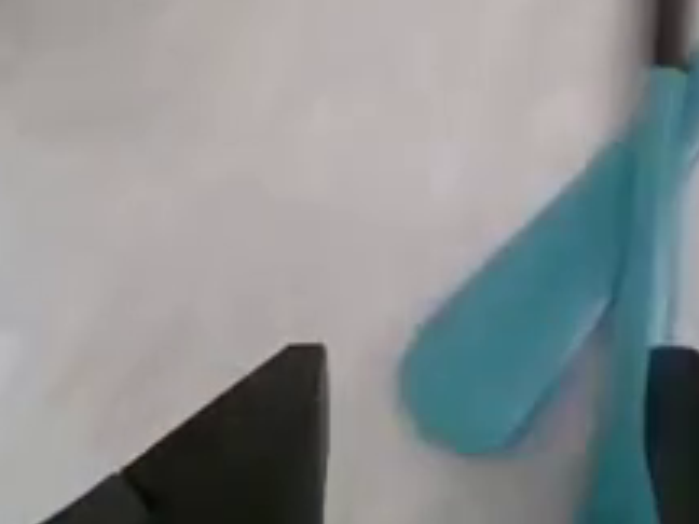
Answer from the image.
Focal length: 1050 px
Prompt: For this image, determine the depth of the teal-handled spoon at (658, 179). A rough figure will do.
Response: 13 cm.

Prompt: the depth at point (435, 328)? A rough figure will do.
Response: 13 cm.

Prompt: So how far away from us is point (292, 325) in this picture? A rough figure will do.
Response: 13 cm.

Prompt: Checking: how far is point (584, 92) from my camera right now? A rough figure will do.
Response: 13 cm.

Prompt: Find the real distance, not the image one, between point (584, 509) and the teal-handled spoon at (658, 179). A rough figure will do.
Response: 4 cm.

